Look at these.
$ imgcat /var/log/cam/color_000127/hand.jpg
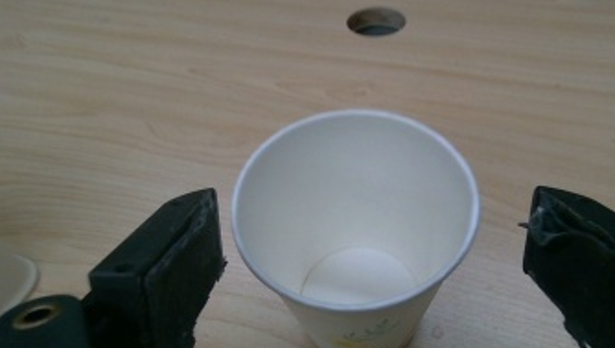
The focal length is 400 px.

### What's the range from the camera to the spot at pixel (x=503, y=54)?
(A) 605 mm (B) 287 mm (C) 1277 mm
(B) 287 mm

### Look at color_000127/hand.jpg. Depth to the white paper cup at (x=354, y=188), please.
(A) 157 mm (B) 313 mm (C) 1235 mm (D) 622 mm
(A) 157 mm

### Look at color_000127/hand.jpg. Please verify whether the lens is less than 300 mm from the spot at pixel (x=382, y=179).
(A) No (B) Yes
(B) Yes

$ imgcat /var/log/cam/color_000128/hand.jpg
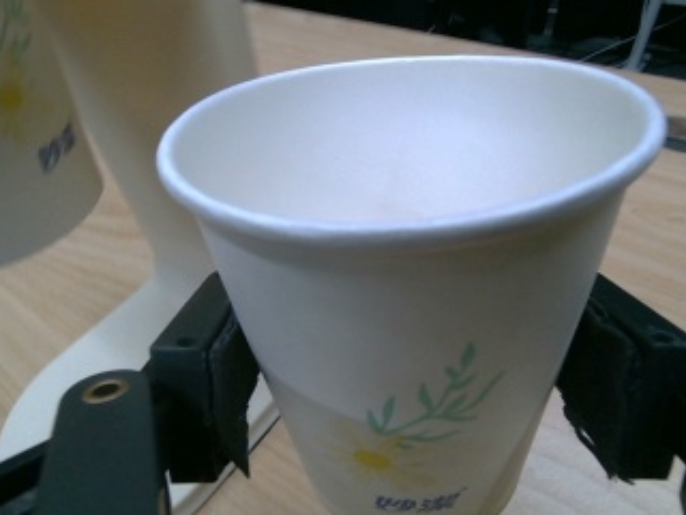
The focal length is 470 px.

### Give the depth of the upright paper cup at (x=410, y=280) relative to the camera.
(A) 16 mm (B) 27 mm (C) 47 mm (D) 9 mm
(C) 47 mm

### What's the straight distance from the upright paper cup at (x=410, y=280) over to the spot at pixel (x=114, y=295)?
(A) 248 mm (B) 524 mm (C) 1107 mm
(A) 248 mm

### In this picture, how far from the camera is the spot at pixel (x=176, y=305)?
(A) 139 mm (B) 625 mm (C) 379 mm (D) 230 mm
(D) 230 mm

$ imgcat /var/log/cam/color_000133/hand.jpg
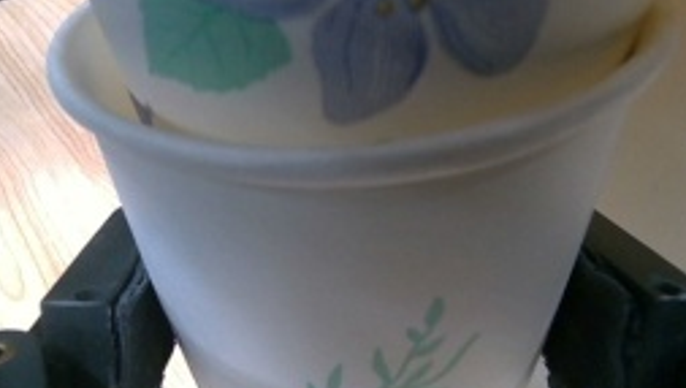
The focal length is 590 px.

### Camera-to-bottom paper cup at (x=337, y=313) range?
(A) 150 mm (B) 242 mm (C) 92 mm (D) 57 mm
(D) 57 mm

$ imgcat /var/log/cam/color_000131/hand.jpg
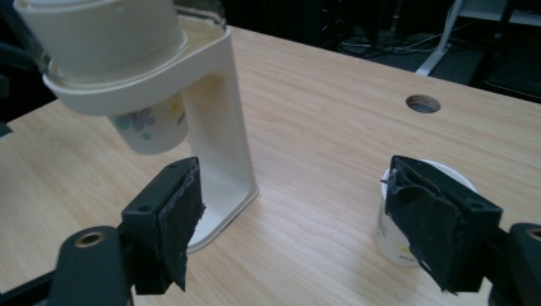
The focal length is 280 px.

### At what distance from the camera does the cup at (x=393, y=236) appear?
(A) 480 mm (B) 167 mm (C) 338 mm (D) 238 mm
(D) 238 mm

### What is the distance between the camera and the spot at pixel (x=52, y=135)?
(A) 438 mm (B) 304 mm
(A) 438 mm

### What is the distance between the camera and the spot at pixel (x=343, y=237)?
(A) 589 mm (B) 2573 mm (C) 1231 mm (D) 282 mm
(D) 282 mm

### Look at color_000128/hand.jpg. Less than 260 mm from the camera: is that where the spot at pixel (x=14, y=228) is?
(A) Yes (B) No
(A) Yes

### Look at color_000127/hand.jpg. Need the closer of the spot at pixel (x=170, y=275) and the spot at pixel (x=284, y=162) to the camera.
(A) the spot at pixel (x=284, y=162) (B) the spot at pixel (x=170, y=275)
(B) the spot at pixel (x=170, y=275)

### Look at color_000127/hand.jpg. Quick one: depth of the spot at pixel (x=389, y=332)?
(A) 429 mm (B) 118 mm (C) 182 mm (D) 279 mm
(B) 118 mm

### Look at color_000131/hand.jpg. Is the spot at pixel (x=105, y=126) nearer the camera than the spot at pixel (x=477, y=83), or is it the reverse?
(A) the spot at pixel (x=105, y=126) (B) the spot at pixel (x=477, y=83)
(A) the spot at pixel (x=105, y=126)

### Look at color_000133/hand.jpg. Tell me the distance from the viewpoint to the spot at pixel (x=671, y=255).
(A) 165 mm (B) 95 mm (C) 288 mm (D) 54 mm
(B) 95 mm

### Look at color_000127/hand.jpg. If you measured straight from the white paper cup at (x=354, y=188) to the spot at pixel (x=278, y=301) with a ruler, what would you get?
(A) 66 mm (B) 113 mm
(A) 66 mm

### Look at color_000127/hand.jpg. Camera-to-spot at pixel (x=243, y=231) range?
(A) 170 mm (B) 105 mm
(B) 105 mm

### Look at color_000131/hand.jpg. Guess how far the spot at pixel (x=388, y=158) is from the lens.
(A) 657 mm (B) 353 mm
(B) 353 mm

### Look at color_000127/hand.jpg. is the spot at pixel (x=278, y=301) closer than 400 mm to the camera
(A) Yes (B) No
(A) Yes

